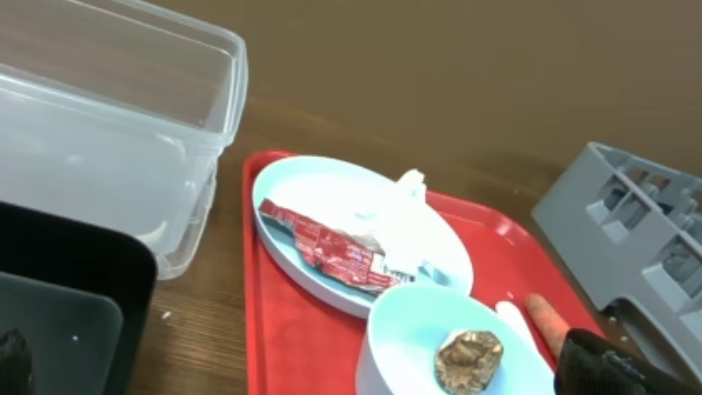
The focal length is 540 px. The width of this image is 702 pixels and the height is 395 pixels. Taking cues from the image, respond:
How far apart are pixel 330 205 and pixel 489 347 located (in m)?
0.176

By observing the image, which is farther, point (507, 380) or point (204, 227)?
point (204, 227)

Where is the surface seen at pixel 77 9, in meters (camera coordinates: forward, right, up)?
(0.388, -0.210, 0.144)

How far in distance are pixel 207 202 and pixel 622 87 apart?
20.13 inches

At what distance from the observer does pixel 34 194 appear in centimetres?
30.8

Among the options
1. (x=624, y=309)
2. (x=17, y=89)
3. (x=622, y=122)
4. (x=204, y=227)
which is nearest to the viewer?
(x=17, y=89)

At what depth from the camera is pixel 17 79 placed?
244 millimetres

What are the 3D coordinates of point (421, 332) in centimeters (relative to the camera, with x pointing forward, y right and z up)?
(35.5, 4.3, -8.5)

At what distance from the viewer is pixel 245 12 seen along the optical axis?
1.792ft

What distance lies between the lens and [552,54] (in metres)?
0.617

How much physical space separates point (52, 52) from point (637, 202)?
1.716 feet

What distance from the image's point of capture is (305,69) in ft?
1.935

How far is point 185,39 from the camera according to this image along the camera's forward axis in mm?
409

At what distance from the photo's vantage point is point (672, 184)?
648 mm

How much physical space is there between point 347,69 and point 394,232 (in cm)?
21.9

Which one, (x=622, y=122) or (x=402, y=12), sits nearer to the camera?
(x=402, y=12)

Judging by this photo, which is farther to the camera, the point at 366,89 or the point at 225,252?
the point at 366,89

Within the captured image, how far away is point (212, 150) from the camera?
28.4cm

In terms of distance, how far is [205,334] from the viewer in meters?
0.308

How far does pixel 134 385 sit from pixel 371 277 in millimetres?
171

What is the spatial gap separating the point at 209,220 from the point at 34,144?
14.0cm

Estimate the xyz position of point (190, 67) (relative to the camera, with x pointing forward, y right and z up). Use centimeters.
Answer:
(42.1, -12.9, 10.5)

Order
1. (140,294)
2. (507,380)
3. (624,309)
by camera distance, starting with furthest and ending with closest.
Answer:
1. (624,309)
2. (507,380)
3. (140,294)
